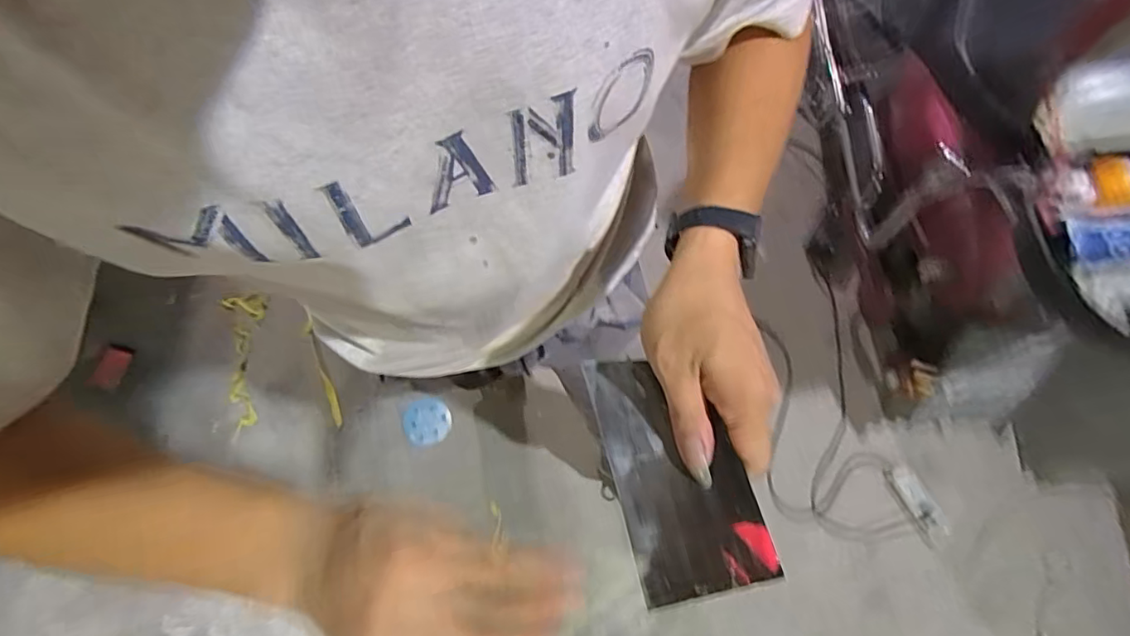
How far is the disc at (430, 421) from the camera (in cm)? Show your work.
Edges: (401, 421), (452, 421)
Physical size ≈ 13.0 cm
Size in the image = 452 − 401 = 51 px
Focal length ≈ 560 px
Distance = focal length × physical size / size in the image = 560 × 13.0 / 51 = 142.7 cm
